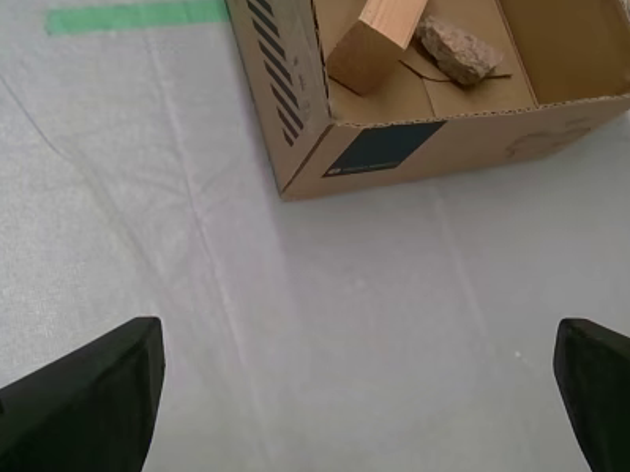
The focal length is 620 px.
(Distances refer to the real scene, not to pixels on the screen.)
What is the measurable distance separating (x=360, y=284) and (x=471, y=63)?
0.603 ft

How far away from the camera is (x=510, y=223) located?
1.515ft

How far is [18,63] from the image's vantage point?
0.38m

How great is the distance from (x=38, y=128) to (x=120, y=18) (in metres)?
0.10

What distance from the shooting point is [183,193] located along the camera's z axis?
1.267 ft

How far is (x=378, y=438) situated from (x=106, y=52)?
299mm

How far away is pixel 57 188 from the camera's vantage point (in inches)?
14.20

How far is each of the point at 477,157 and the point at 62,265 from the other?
277 mm

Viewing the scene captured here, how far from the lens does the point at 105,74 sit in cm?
39.3

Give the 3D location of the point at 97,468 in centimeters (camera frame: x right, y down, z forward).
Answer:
(-2.8, 3.0, 7.8)

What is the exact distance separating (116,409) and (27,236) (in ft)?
0.98

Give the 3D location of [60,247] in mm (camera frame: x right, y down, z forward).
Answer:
(-146, 6, 351)

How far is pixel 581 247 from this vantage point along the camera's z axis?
47.6cm

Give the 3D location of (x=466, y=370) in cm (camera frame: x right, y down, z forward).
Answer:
(10.1, 8.9, 41.3)

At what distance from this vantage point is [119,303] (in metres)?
0.35

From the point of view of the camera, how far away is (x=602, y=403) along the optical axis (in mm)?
92

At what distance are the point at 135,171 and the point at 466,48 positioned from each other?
0.25m

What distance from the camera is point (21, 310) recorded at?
1.094ft

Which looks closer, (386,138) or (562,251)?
(386,138)
